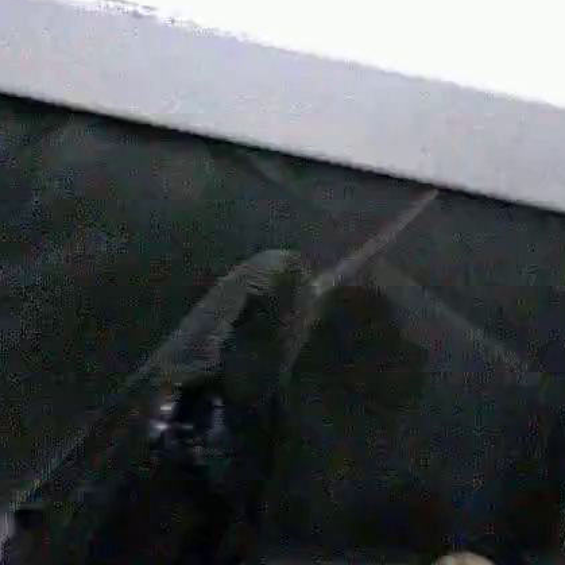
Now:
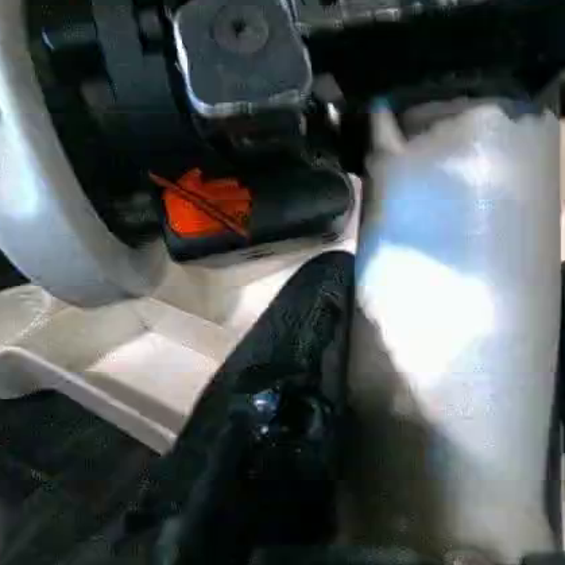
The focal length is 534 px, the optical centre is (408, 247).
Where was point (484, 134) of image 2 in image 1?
out of view
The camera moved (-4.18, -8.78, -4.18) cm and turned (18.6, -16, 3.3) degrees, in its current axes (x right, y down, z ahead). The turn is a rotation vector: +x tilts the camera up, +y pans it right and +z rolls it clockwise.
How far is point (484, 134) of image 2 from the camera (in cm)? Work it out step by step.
Same point in image 1: out of view, so can't triangulate
Estimated depth ≈ 9.4 cm
